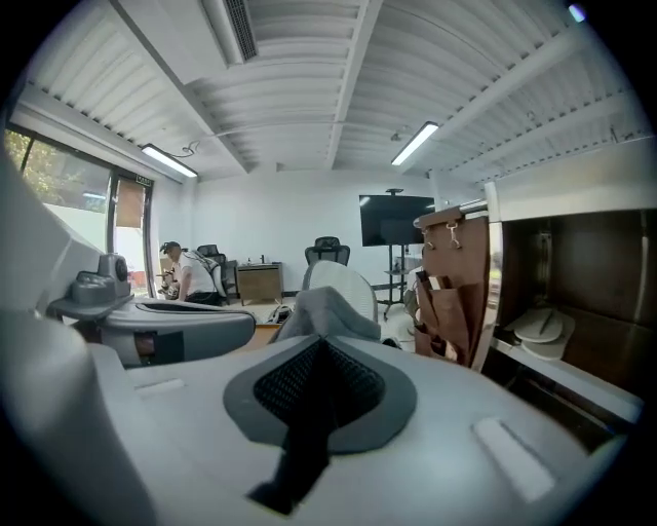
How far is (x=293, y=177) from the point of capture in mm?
2993

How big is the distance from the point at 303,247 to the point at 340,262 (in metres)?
1.466

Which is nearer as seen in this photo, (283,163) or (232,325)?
(232,325)

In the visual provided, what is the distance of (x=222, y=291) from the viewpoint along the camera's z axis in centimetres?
164.9

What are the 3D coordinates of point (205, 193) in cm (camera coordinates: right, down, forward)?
(-268.0, -148.8, 278.6)

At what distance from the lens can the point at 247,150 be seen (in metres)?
2.327

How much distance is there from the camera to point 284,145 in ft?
7.755

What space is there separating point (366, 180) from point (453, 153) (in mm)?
2005

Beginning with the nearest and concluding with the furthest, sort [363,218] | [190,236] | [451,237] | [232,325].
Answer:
[232,325], [451,237], [363,218], [190,236]

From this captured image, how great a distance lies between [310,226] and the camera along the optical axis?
307.6 centimetres

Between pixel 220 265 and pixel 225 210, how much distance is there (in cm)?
173.2

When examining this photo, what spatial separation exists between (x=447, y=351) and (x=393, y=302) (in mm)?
2046

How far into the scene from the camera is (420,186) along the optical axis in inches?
128.04

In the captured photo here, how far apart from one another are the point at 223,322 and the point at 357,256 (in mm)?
3188

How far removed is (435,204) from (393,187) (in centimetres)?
115.2

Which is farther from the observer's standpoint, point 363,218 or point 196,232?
point 196,232

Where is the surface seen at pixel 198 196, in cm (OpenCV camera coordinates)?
(-287.1, -143.5, 276.4)

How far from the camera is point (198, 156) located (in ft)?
6.770

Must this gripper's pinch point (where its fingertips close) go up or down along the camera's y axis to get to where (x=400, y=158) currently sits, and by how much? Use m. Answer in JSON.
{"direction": "up", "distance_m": 1.791}

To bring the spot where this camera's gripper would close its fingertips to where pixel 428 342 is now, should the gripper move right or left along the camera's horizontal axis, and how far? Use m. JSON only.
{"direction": "right", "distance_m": 0.322}

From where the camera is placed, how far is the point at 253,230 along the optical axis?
295.2 cm

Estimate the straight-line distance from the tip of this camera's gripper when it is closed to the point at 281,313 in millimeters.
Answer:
1507

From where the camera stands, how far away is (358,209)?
10.299 feet

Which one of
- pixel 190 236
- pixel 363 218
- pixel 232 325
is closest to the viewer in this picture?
pixel 232 325

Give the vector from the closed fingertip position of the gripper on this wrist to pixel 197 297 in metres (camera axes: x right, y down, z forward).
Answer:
(-1.363, 0.345, 1.245)

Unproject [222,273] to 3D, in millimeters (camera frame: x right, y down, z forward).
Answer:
(-1307, 171, 1737)
